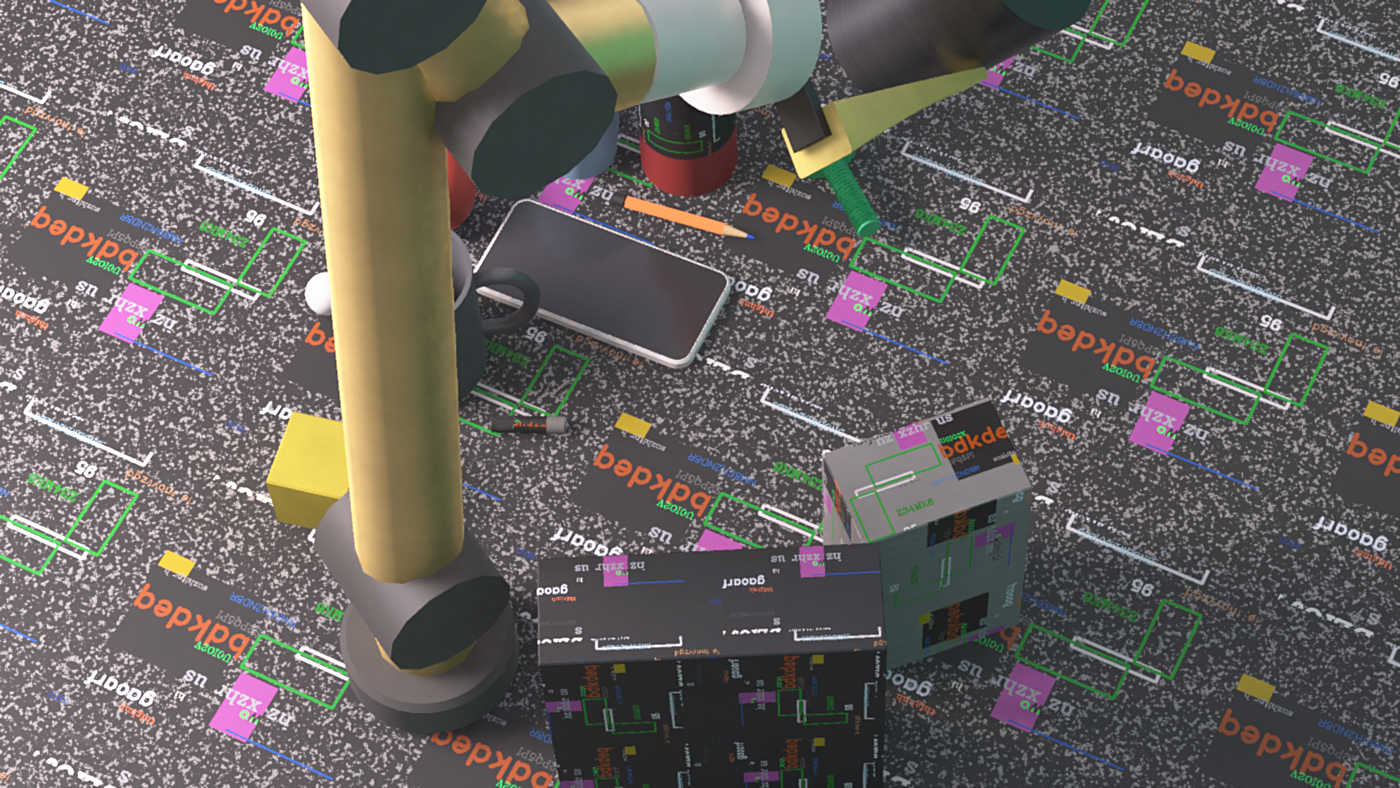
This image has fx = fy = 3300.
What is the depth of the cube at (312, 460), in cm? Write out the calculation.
True span: about 6.5 cm
Endpoints: (299, 525), (322, 418)
Span in pixels = sqrt((322 - 299)^2 + (525 - 418)^2) = 109 px
Distance from the camera = focal length * true span / span in pixels = 3300 * 6.5 / 109 = 196.8 cm
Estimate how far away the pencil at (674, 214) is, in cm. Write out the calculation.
True span: about 9.0 cm
Endpoints: (612, 197), (752, 237)
Span in pixels = sqrt((752 - 612)^2 + (237 - 197)^2) = 146 px
Distance from the camera = focal length * true span / span in pixels = 3300 * 9.0 / 146 = 203.4 cm
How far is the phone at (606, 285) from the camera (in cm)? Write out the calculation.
True span: about 14.7 cm
Endpoints: (492, 241), (711, 325)
Span in pixels = sqrt((711 - 492)^2 + (325 - 241)^2) = 235 px
Distance from the camera = focal length * true span / span in pixels = 3300 * 14.7 / 235 = 206.4 cm
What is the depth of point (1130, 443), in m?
1.93
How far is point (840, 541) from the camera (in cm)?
178.4
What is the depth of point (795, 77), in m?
1.54
